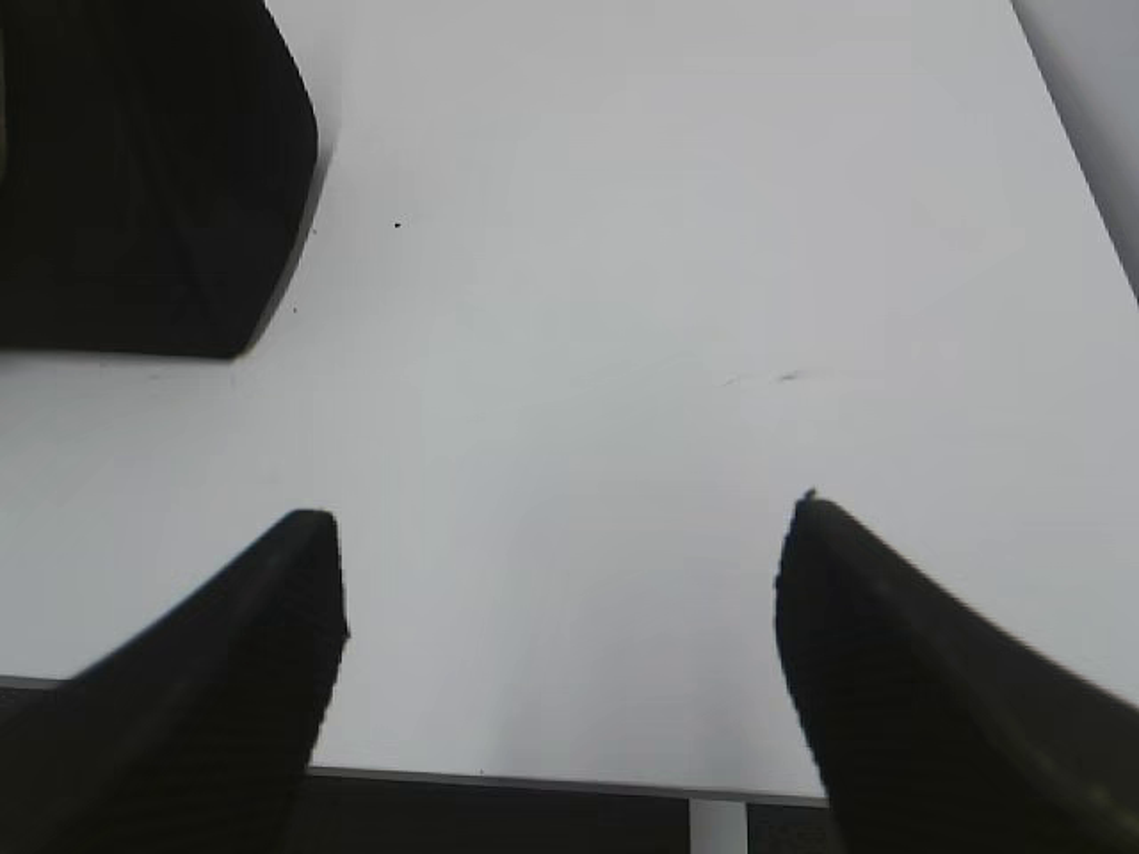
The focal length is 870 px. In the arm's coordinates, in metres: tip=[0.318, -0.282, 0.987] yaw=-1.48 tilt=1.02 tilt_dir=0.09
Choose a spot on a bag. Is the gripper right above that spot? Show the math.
Bag: pixel (153, 177)
Where the gripper would land: (555, 831)
Error right in the image ≈ -0.154 m
Error up in the image ≈ 0.214 m
Image right, in the arm's axes = (cos(yaw), sin(yaw)) = (cos(-1.48), sin(-1.48)) = (0.091, -0.996)
Image up, in the arm's axes = (-sin(yaw), cos(yaw)) = (0.996, 0.091)
Move = error right × image right + error up × image up = -0.154 × (0.091, -0.996) + 0.214 × (0.996, 0.091) = (0.199, 0.173) m
Target = tip + move = (0.318, -0.282) + (0.199, 0.173) = (0.517, -0.109) m
Length of the move = √(0.199² + 0.173²) = 0.264 m
Lined up (within 0.02 m)? 0.264 ≥ 0.02, so no
